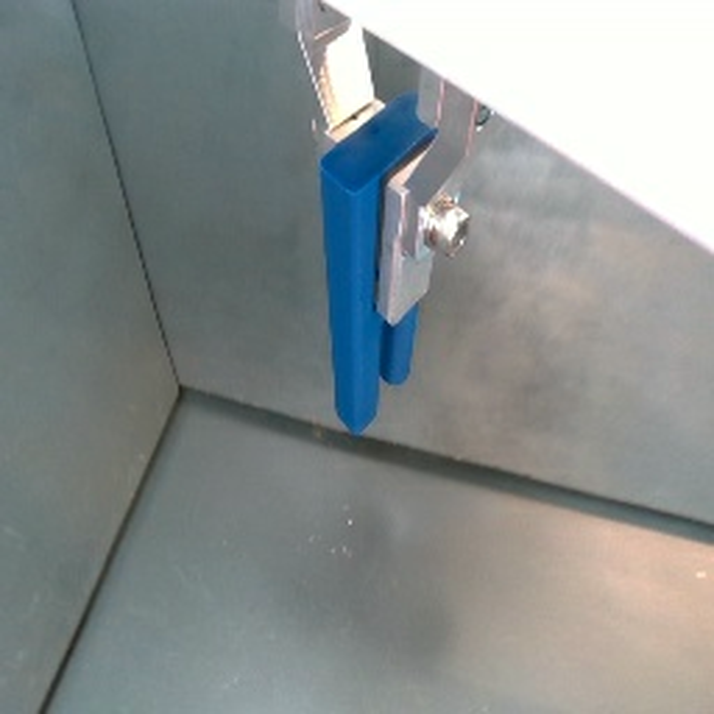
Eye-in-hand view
Q: How far into the scene is point (x=617, y=425), counting from the camera? I need it in centimetres. Reply in plain English.
A: Roughly 25.6 cm from the viewpoint.
Q: Compute the depth of point (x=129, y=352) in camera coordinates. I need it in centimetres. Reply in plain English.
A: 28.0 cm or so.
Q: Compared with point (x=255, y=478), is point (x=425, y=132) farther from the camera?
A: No.
Q: Please tell me the depth of point (x=274, y=592) as seen from the camera. I need it in centimetres. Reply in plain English.
A: About 24.7 cm from the camera.
Q: Determine whether point (x=107, y=693) or point (x=157, y=121) is closer to the camera. Reply in plain English.
A: Point (x=107, y=693) is in front.
Q: Calculate the distance from point (x=274, y=592) to point (x=107, y=693). I need it in centimetres. Reply in plain English.
A: About 9.1 cm apart.
